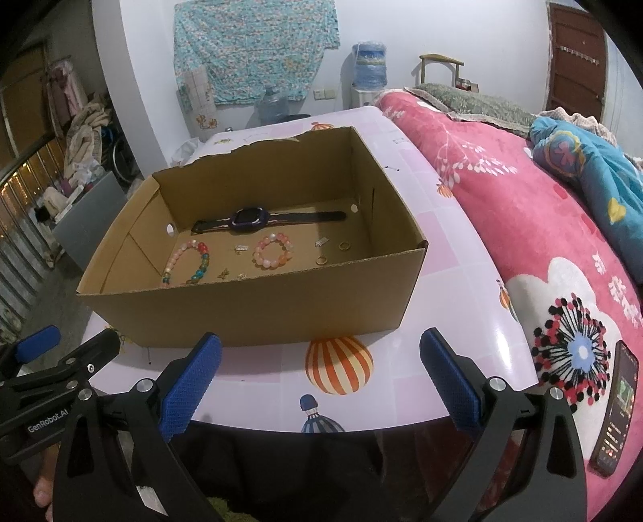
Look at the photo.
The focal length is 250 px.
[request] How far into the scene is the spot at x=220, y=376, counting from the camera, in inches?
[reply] 8.2 inches
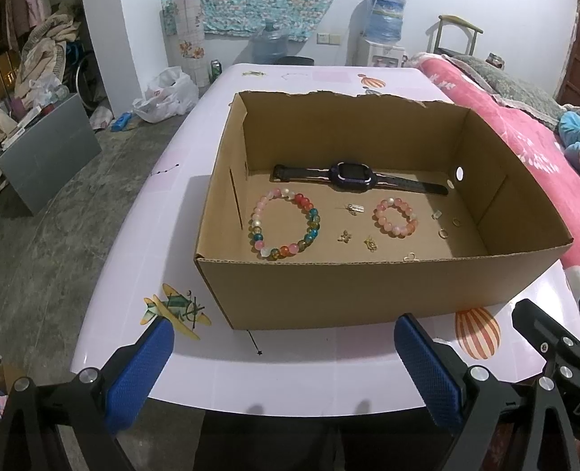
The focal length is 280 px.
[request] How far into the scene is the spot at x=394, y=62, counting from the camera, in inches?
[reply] 60.6 inches
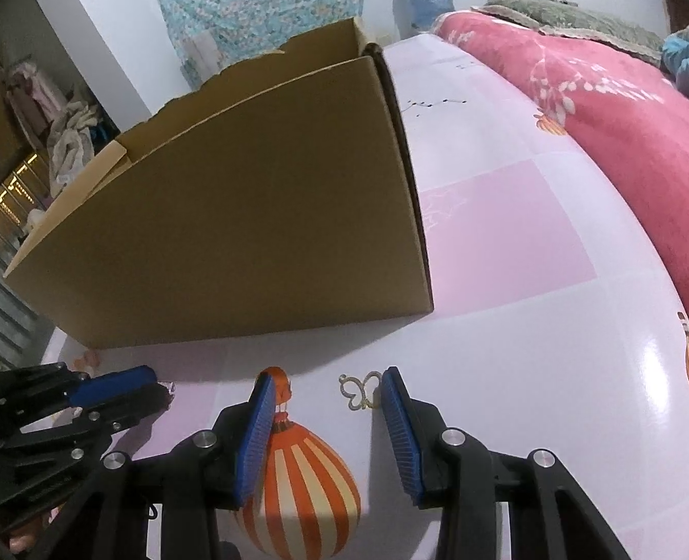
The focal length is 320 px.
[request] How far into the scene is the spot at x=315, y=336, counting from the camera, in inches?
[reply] 6.1 inches
